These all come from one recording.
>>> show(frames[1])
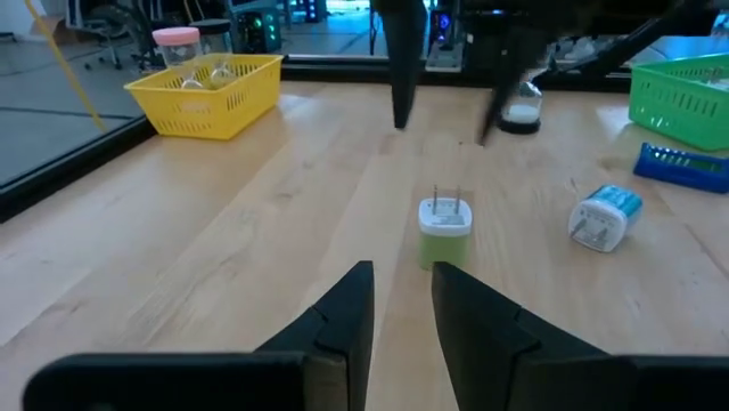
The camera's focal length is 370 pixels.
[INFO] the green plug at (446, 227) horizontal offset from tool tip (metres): 0.03 to the right
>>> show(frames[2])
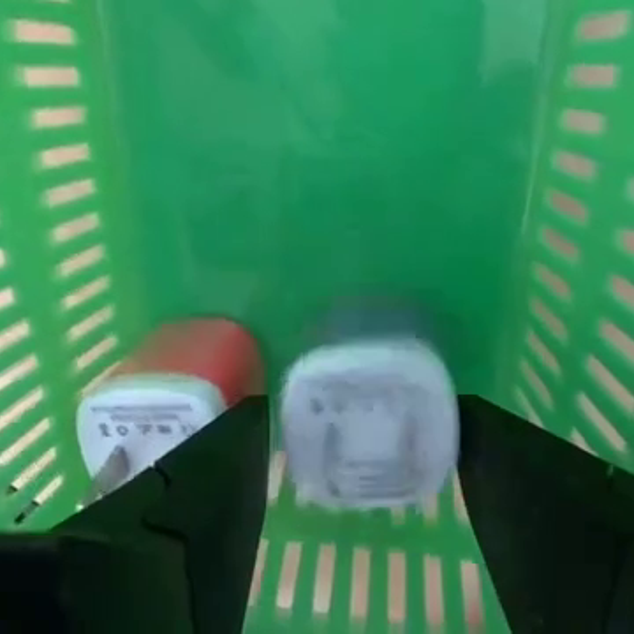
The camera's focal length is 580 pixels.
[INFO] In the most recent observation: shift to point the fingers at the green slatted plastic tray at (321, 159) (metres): 0.01 to the left / 0.05 up
